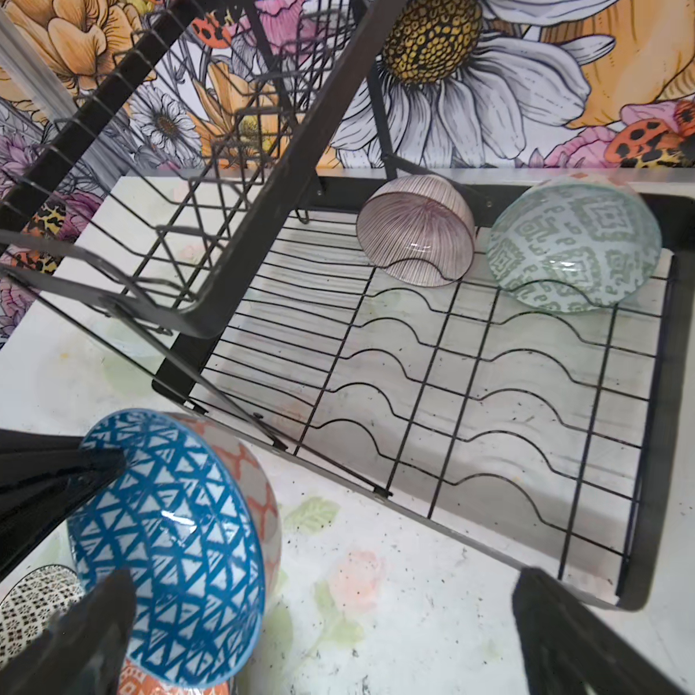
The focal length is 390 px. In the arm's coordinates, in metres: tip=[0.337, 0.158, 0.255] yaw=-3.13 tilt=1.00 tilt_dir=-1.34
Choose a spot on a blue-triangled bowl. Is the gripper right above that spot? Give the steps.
Blue-triangled bowl: at (172, 542)
Spot straight below the gripper: (424, 592)
Gap right in the picture ≈ -0.118 m
Gap up in the picture ≈ 0.023 m
Picture right, in the arm's axes = (cos(yaw), sin(yaw)) = (cos(-3.13), sin(-3.13)) = (-1.000, -0.012)
Picture up, in the arm's axes = (-sin(yaw), cos(yaw)) = (0.012, -1.000)
Move = gap right × picture right + gap up × picture up = -0.118 × (-1.000, -0.012) + 0.023 × (0.012, -1.000) = (0.118, -0.022) m
New position = tip + move = (0.337, 0.158) + (0.118, -0.022) = (0.455, 0.136) m
Length of the move = √(0.118² + (-0.022)²) = 0.120 m
Lined up (within 0.02 m)? 0.120 ≥ 0.02, so no
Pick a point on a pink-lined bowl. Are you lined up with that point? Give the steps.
Pink-lined bowl: at (418, 238)
Spot straight below the gripper: (424, 592)
Gap right in the picture ≈ 0.037 m
Gap up in the picture ≈ 0.304 m
Picture right, in the arm's axes = (cos(yaw), sin(yaw)) = (cos(-3.13), sin(-3.13)) = (-1.000, -0.012)
Picture up, in the arm's axes = (-sin(yaw), cos(yaw)) = (0.012, -1.000)
Move = gap right × picture right + gap up × picture up = 0.037 × (-1.000, -0.012) + 0.304 × (0.012, -1.000) = (-0.033, -0.304) m
New position = tip + move = (0.337, 0.158) + (-0.033, -0.304) = (0.304, -0.146) m
Length of the move = √((-0.033)² + (-0.304)²) = 0.306 m
Lined up (within 0.02 m)? 0.306 ≥ 0.02, so no
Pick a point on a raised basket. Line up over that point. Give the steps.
Raised basket: at (270, 198)
Spot straight below the gripper: (424, 592)
Gap right in the picture ≈ -0.019 m
Gap up in the picture ≈ 0.133 m
Picture right, in the arm's axes = (cos(yaw), sin(yaw)) = (cos(-3.13), sin(-3.13)) = (-1.000, -0.012)
Picture up, in the arm's axes = (-sin(yaw), cos(yaw)) = (0.012, -1.000)
Move = gap right × picture right + gap up × picture up = -0.019 × (-1.000, -0.012) + 0.133 × (0.012, -1.000) = (0.021, -0.133) m
New position = tip + move = (0.337, 0.158) + (0.021, -0.133) = (0.358, 0.025) m
Length of the move = √(0.021² + (-0.133)²) = 0.135 m
Lined up before the move (within 0.02 m)? 0.135 ≥ 0.02, so no
